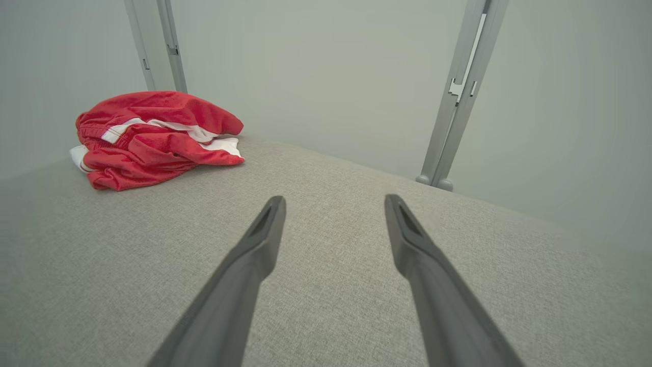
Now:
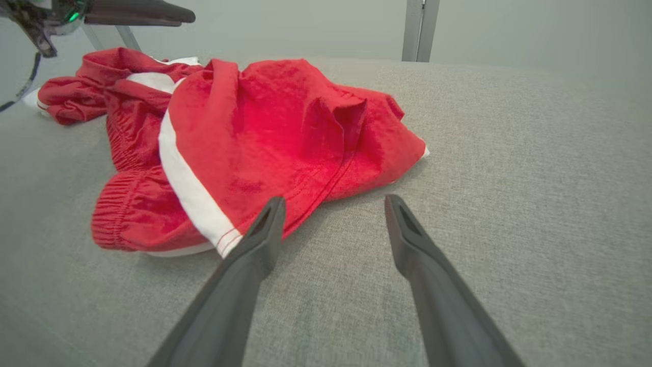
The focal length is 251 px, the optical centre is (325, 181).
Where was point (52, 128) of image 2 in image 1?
[85, 187]
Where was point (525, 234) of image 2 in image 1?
out of view
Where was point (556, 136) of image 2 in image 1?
[569, 336]
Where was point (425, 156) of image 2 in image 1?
hidden
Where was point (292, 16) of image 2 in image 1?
[330, 109]
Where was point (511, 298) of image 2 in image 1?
out of view
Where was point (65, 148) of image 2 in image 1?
[91, 219]
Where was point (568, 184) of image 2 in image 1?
out of view
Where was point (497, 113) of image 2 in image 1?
[512, 291]
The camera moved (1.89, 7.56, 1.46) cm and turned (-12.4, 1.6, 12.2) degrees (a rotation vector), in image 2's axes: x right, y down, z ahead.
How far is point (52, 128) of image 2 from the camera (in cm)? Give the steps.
In image 1: (85, 187)
Lens distortion: too large to triangulate
Estimated depth ≈ 30.1 cm
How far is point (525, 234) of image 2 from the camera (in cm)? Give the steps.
In image 1: out of view, so can't triangulate
Estimated depth ≈ 14.6 cm
